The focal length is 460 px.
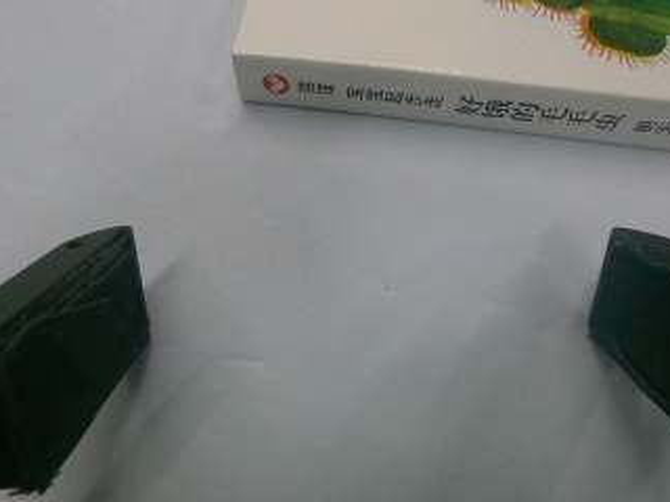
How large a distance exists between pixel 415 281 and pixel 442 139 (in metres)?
0.04

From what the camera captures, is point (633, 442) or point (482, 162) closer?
point (633, 442)

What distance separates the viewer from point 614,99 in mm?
106

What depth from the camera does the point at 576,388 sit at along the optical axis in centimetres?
9.2

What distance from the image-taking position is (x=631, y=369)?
2.77 inches

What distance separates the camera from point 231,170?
111 mm

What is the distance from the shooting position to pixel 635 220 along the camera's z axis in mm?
107

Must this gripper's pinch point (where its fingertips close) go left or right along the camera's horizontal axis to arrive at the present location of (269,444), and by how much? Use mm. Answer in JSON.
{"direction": "left", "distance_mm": 24}

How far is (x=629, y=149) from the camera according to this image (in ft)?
0.38

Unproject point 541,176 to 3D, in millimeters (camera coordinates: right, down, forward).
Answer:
(51, -18, 112)

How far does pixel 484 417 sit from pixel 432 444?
0.01 meters

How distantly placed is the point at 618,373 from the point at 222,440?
8.2 centimetres

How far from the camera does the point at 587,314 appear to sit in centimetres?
9.8

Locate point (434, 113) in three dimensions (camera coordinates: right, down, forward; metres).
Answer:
(0.025, -0.035, 0.116)

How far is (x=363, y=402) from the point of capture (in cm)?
9.1

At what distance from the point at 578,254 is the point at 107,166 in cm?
11.4

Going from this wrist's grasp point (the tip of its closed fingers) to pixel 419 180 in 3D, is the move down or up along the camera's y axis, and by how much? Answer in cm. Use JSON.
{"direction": "up", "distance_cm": 1.9}

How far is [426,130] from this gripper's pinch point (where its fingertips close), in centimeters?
3.6

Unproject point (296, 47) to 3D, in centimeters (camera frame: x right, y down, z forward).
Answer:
(-0.9, -4.9, 10.9)

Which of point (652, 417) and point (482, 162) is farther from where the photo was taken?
point (482, 162)

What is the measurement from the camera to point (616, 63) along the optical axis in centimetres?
10.8

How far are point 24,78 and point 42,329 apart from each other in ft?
0.32

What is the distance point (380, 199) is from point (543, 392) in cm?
5.5

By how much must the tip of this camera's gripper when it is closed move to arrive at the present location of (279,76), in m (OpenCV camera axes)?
(-0.025, -0.045, 0.001)
